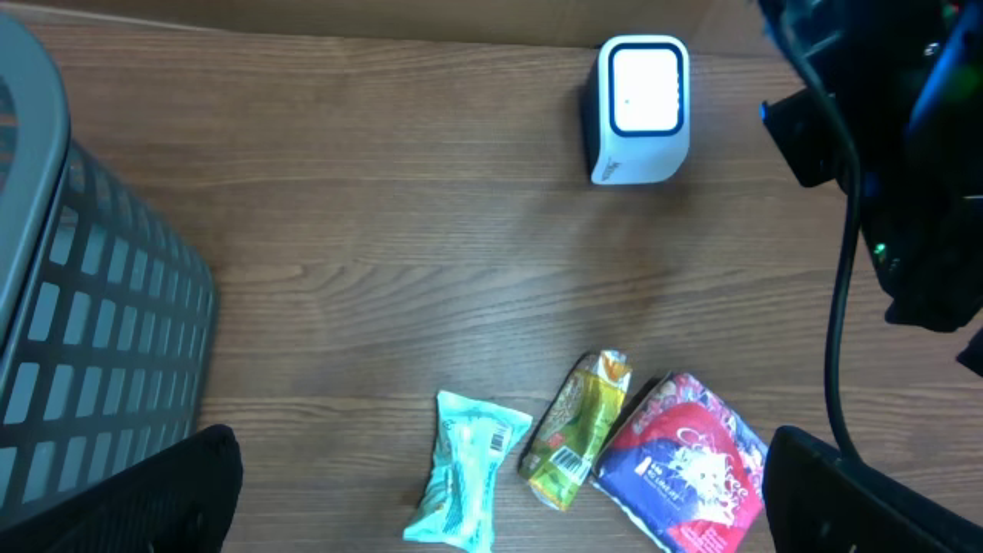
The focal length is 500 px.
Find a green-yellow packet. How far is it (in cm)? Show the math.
Location: (576, 430)
Endpoints: (538, 495), (616, 350)
Span in the image = sqrt((616 - 538)^2 + (495 - 350)^2) = 165 px
True span: about 13.6 cm
Depth = focal length * true span / span in the image = 500 * 13.6 / 165 = 41.2 cm
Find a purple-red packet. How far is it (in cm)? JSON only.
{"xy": [685, 460], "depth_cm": 40.7}
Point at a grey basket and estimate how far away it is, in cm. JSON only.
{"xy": [77, 307], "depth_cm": 24.9}
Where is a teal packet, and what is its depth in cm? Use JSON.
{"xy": [467, 472], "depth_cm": 41.6}
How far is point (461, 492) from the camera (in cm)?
41.2
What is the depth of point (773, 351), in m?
0.502
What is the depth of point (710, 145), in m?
0.547
